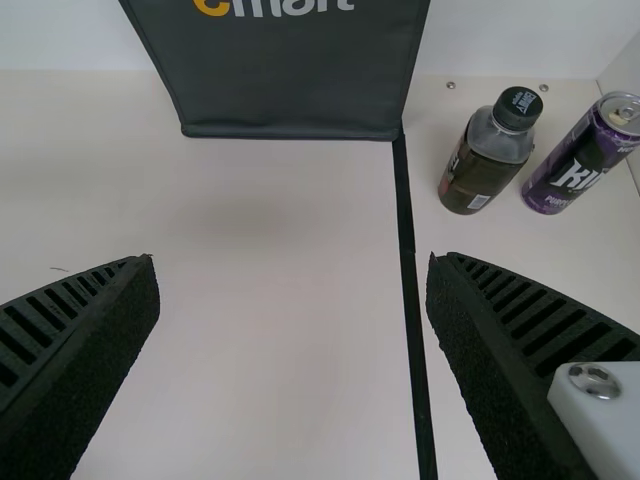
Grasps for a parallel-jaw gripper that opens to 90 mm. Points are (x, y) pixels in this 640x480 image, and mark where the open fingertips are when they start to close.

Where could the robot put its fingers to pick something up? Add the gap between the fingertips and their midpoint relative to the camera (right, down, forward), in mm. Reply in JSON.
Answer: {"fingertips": [[472, 96], [552, 138]], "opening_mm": 87, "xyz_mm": [188, -121, 386]}

